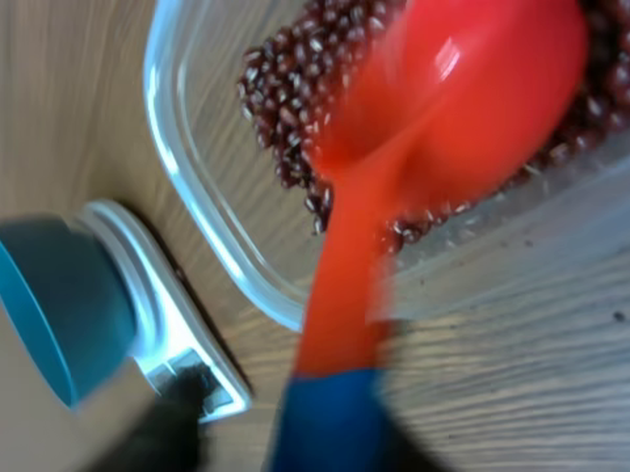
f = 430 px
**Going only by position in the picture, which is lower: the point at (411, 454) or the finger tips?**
The point at (411, 454) is lower in the picture.

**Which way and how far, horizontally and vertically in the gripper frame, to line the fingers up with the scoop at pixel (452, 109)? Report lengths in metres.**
It's 0.040 metres right and 0.057 metres up.

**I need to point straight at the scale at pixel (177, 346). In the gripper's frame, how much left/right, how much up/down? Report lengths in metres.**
You'd move 0.083 metres left and 0.158 metres down.

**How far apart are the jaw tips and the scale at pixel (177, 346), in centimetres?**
27.3 centimetres from the fingertips.

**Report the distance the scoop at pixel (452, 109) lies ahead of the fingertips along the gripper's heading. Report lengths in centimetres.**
2.9 centimetres along the approach axis.

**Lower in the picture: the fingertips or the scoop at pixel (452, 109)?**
The fingertips are lower in the picture.

